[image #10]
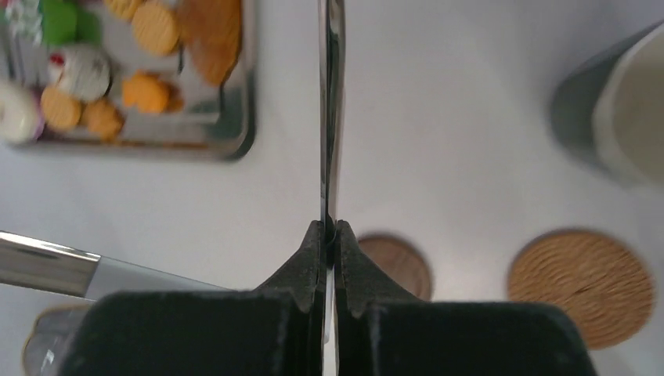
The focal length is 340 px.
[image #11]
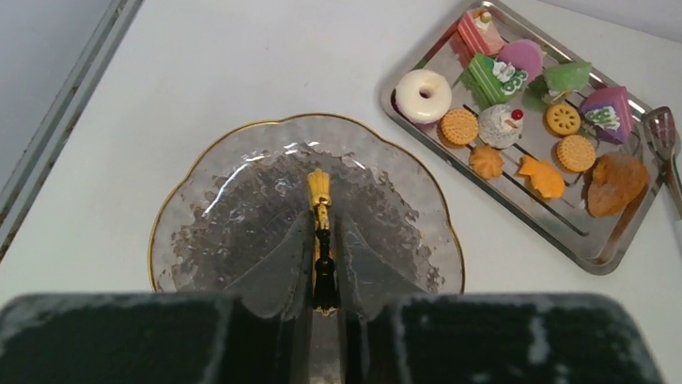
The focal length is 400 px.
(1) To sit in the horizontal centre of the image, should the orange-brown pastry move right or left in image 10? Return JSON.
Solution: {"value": "right"}
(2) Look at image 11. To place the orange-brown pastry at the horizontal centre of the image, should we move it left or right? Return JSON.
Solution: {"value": "left"}
